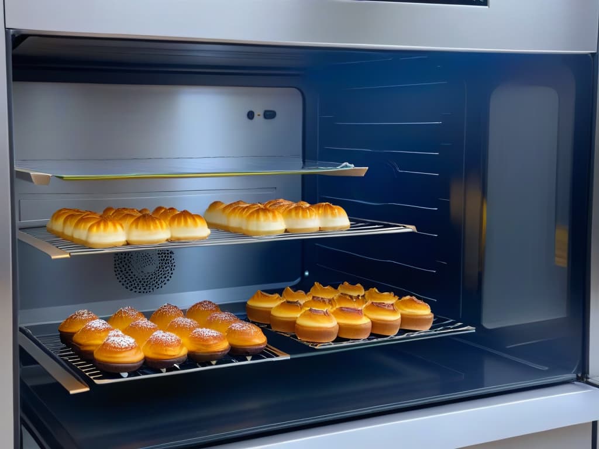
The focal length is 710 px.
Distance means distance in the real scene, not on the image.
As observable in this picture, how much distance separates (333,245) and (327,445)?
791 mm

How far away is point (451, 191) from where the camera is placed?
1.52 m

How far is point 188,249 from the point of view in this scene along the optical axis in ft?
5.54

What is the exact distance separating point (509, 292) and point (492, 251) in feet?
0.31

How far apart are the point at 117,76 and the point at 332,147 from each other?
1.84 ft

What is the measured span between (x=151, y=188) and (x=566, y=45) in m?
0.93

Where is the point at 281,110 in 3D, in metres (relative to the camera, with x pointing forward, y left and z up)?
(1.78, 0.04, 0.28)

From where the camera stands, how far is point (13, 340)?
3.10ft

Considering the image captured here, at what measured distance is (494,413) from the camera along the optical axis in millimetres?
1270

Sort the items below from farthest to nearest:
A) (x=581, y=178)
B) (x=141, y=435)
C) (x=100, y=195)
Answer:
(x=100, y=195), (x=581, y=178), (x=141, y=435)

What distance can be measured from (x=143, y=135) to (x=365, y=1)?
68 cm

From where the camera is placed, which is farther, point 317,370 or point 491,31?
point 317,370

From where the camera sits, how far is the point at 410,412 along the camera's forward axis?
1.24 meters

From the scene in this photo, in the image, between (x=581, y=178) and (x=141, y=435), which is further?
(x=581, y=178)

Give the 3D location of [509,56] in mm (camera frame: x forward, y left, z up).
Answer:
(1388, -408, 327)

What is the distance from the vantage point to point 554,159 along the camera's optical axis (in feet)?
4.61

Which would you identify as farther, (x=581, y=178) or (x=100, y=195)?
(x=100, y=195)

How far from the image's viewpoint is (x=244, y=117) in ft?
5.66

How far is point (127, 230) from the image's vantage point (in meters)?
1.36

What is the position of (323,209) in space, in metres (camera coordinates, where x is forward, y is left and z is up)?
(1.57, -0.05, 0.03)

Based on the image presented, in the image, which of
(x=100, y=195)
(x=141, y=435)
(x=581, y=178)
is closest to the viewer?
(x=141, y=435)

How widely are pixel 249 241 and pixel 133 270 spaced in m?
0.41

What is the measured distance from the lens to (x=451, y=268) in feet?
5.05
